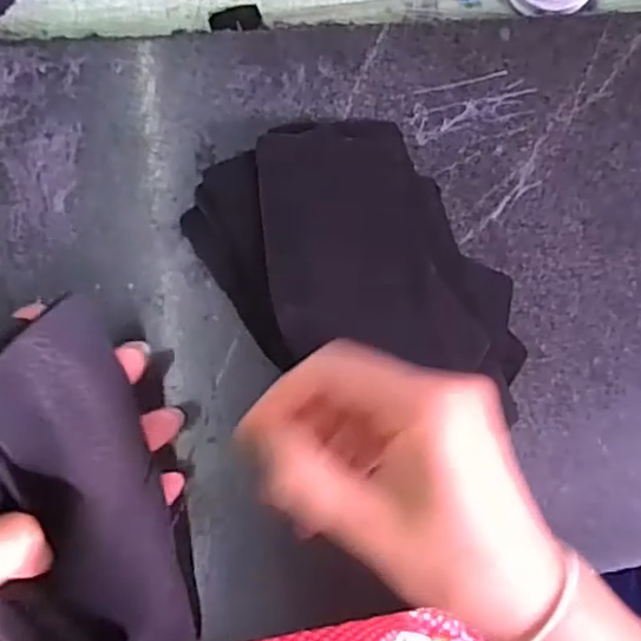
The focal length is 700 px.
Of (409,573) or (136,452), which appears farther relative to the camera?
(136,452)

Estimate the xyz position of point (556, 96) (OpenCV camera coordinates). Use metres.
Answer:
(0.129, -0.122, 0.369)

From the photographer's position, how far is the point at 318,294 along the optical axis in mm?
332

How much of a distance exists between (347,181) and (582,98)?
147 mm

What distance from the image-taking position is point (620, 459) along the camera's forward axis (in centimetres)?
35.5

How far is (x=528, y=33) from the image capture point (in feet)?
1.216

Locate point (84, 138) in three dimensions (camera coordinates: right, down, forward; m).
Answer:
(-0.112, -0.088, 0.349)

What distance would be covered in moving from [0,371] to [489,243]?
0.232m

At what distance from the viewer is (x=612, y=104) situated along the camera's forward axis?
0.371 metres

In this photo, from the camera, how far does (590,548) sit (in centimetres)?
35.2

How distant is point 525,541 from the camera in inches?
10.05

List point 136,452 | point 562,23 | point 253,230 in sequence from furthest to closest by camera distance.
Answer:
point 562,23
point 253,230
point 136,452

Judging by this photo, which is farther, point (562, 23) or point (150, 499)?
point (562, 23)

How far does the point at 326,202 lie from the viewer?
13.03 inches

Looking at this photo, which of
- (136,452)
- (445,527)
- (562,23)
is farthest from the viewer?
(562,23)

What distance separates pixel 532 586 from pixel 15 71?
32.4 centimetres

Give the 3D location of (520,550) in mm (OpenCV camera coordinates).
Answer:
(73, 84, 251)

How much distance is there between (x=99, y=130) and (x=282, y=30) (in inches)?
4.11

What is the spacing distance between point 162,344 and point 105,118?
11.3 cm

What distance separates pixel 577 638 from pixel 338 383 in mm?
123

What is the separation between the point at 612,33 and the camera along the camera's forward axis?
0.375 m

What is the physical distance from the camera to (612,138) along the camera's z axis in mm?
369
